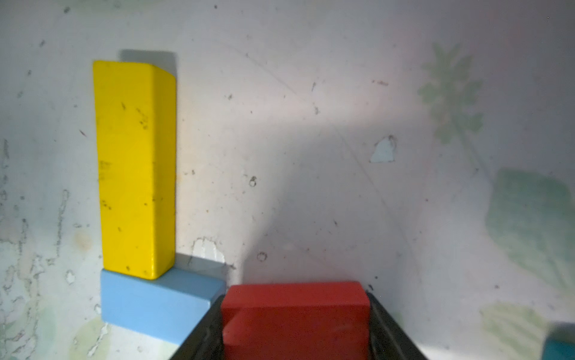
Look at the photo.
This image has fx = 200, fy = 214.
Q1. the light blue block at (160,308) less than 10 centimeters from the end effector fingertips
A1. yes

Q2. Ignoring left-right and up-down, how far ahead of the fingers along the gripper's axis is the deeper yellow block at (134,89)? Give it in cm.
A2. ~2.8 centimeters

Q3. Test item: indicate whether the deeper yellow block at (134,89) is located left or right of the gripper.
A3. left

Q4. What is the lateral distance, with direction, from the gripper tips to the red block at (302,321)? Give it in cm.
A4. 0.5 centimeters to the right

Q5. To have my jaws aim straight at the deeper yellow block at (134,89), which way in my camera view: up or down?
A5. up

